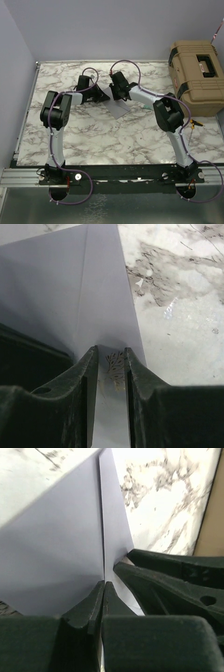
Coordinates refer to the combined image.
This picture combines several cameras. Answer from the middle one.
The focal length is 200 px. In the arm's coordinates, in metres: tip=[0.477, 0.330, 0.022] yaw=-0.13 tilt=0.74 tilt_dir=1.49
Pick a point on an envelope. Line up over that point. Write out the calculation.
Envelope: at (58, 278)
Where the gripper would land: (113, 350)
Offset right in the picture: about -0.039 m
Offset up in the picture: about 0.054 m
Picture right, in the arm's axes = (cos(yaw), sin(yaw)) = (cos(-0.13), sin(-0.13)) = (0.992, -0.130)
Picture up, in the arm's axes = (-sin(yaw), cos(yaw)) = (0.130, 0.992)
Move = offset right * picture right + offset up * picture up = -0.039 * (0.992, -0.130) + 0.054 * (0.130, 0.992) = (-0.032, 0.059) m
New position = tip + move = (0.477, 0.330) + (-0.032, 0.059) = (0.445, 0.389) m
Distance to move = sqrt((-0.032)^2 + 0.059^2) = 0.067 m
Lined up already (within 0.02 m)? 0.067 >= 0.02, so no
